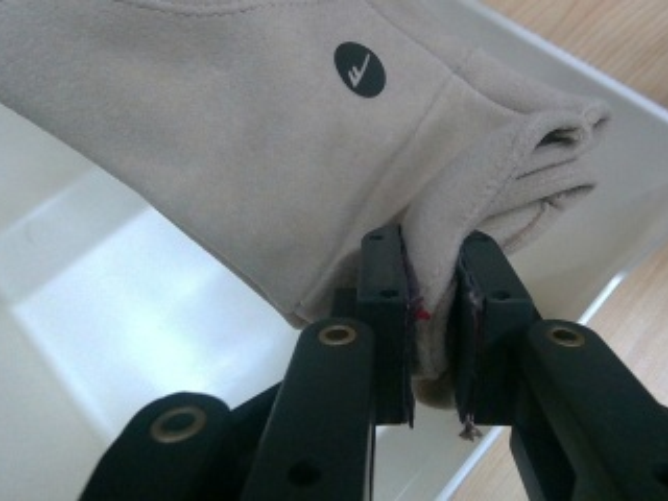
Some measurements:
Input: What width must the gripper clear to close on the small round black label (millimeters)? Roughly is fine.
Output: 18 mm
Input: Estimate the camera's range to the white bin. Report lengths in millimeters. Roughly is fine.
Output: 248 mm
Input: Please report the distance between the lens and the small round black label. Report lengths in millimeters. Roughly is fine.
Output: 139 mm
